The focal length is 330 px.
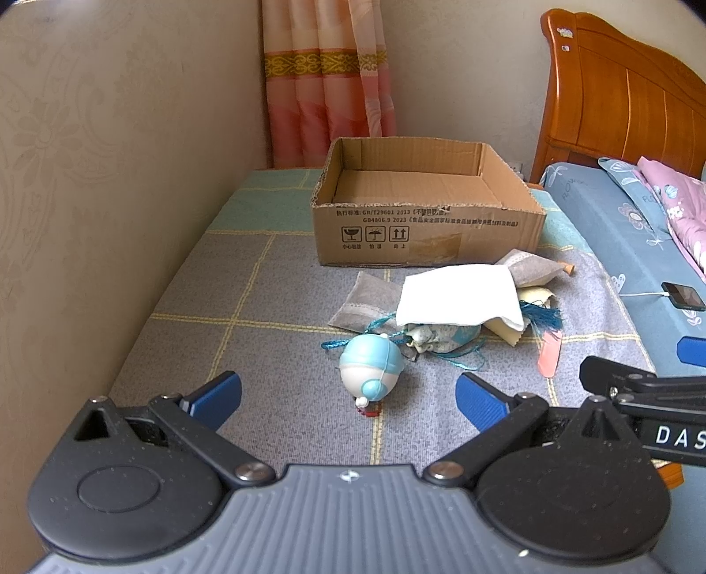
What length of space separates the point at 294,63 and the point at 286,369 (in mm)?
724

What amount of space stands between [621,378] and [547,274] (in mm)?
252

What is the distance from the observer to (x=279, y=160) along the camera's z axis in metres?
0.793

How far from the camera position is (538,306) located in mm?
291

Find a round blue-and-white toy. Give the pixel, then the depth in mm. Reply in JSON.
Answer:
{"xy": [373, 367], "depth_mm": 227}

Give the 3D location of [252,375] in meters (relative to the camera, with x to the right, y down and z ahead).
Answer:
(-0.084, 0.068, 0.270)

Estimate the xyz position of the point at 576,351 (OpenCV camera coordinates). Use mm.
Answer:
(228, 55, 269)

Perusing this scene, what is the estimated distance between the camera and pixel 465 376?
0.130 m

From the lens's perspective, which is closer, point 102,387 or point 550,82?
point 102,387

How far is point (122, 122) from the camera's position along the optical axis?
0.252 meters

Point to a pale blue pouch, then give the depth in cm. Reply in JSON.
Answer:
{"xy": [446, 340], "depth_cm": 26.4}

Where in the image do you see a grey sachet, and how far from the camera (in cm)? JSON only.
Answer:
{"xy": [366, 300], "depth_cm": 30.6}

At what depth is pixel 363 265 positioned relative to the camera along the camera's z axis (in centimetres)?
36.3

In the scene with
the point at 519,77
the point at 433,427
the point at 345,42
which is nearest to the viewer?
the point at 433,427

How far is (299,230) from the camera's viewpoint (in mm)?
424

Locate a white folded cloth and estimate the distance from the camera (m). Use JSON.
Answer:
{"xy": [459, 296], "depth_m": 0.267}

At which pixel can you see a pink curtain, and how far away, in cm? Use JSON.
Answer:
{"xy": [327, 80], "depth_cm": 66.5}

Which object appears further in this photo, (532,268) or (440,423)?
(532,268)

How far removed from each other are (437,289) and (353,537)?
0.256m

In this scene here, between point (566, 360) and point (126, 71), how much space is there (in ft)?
1.795

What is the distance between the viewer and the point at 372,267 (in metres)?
0.362

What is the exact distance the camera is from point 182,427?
7.4cm
